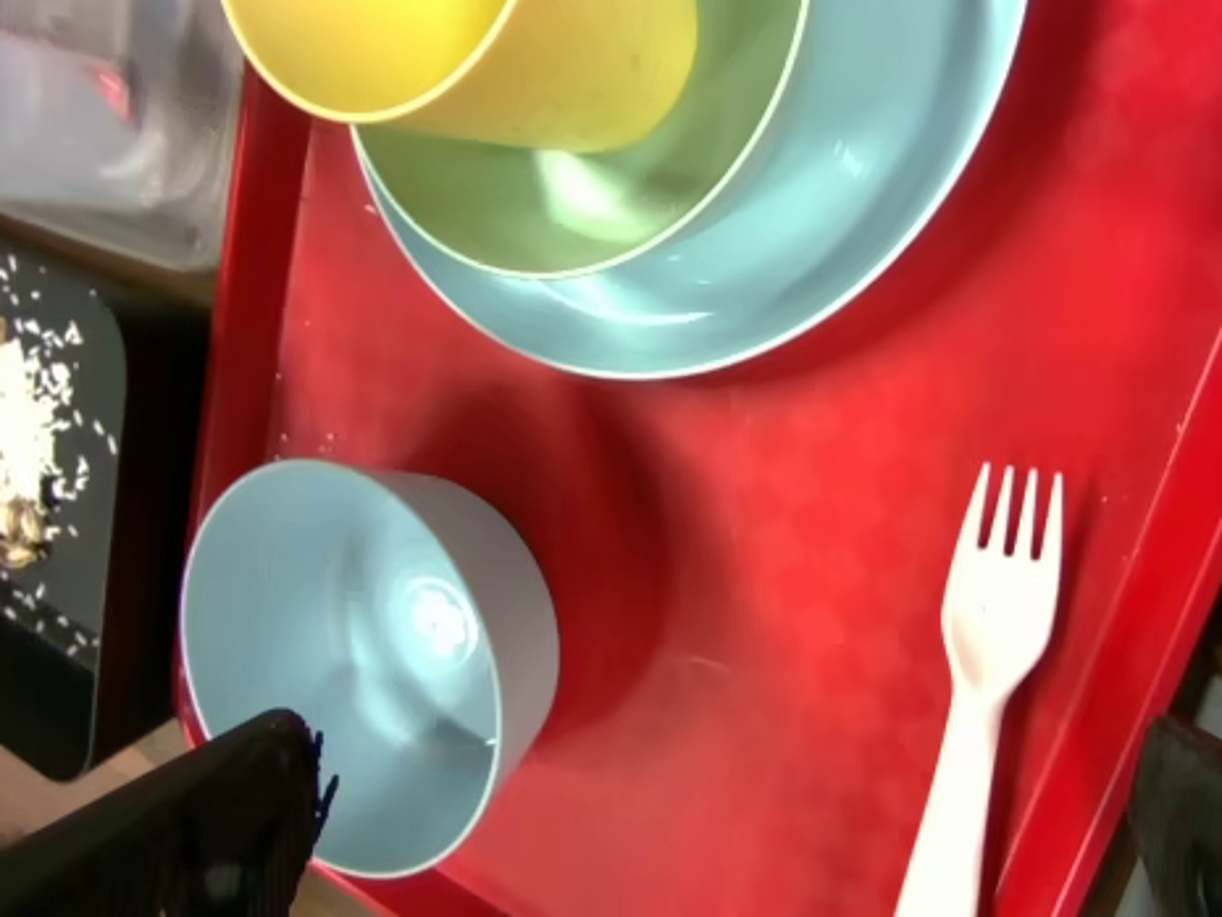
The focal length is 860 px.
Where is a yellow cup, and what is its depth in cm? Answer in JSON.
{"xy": [511, 59], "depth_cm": 14.6}
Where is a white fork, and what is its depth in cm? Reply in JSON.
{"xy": [1002, 584], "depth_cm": 20.2}
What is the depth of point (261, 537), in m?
0.258
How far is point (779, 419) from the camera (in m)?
0.223
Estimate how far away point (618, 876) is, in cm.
26.0
